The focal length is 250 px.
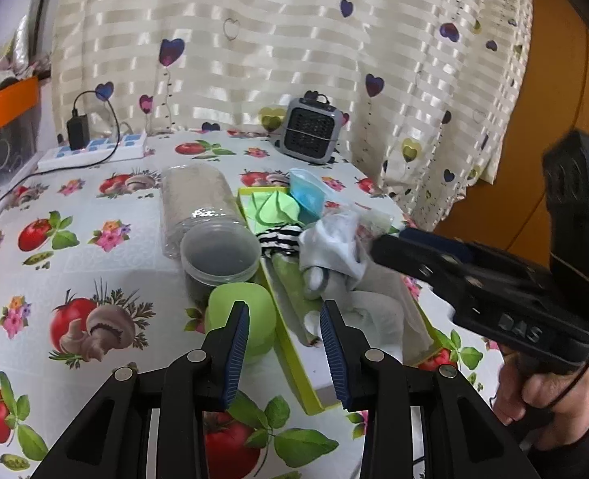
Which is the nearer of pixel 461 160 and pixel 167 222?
pixel 167 222

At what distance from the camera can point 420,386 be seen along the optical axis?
6.4 centimetres

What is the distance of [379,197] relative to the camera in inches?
17.55

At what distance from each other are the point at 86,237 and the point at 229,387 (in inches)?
10.54

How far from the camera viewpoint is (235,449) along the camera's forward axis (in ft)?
0.406

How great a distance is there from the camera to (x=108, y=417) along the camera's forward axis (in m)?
0.042

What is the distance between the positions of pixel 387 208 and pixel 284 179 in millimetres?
188

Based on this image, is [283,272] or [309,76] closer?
[283,272]

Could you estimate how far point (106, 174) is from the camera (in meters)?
0.310

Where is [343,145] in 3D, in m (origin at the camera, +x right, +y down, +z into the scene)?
(0.135, -0.254, 0.637)

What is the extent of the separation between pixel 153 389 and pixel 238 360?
35 mm

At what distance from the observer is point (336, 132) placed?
1.452 feet

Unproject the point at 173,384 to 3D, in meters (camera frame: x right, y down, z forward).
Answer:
(-0.036, 0.043, 0.059)

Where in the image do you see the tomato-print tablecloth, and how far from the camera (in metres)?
[81, 293], 0.168 metres

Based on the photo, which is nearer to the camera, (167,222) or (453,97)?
(167,222)

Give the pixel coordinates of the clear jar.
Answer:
(206, 228)

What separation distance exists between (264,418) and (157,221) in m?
0.239

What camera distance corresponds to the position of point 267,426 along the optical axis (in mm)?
143

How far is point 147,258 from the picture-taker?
0.731 ft
